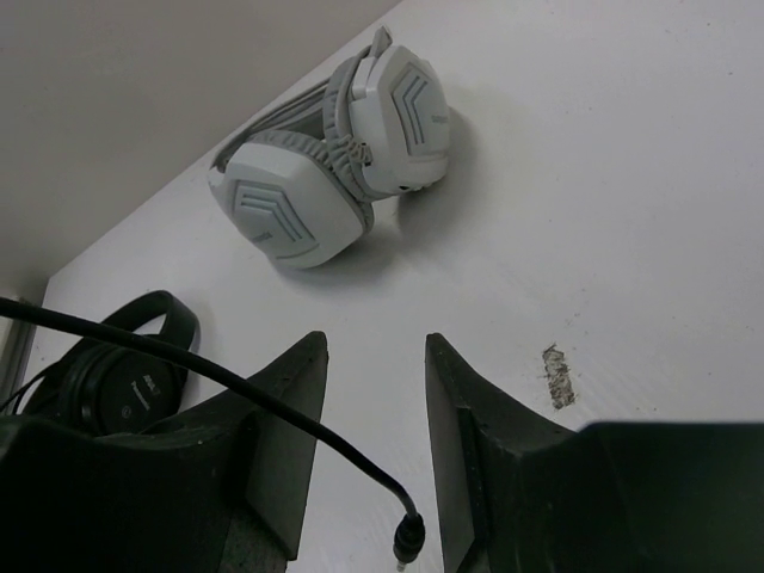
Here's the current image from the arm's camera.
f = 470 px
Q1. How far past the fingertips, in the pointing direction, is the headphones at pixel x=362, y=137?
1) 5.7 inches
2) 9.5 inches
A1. 1

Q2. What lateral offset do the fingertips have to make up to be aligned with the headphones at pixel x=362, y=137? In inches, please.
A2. left 0.5 inches

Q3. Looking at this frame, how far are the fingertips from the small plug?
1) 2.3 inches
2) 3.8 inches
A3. 2

